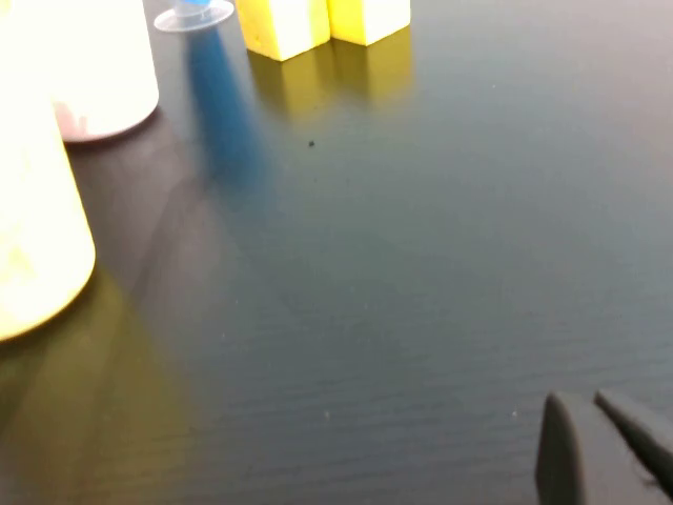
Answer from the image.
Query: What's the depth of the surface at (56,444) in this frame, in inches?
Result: Estimated at 6.3 in.
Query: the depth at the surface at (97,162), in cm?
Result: The depth is 27.6 cm.
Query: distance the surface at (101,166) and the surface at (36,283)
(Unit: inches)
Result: 3.8 in or so.
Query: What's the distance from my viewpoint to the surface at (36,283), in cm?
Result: The depth is 19.0 cm.
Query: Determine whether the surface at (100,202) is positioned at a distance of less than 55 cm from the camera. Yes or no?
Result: yes
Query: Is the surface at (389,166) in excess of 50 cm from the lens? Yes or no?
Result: no
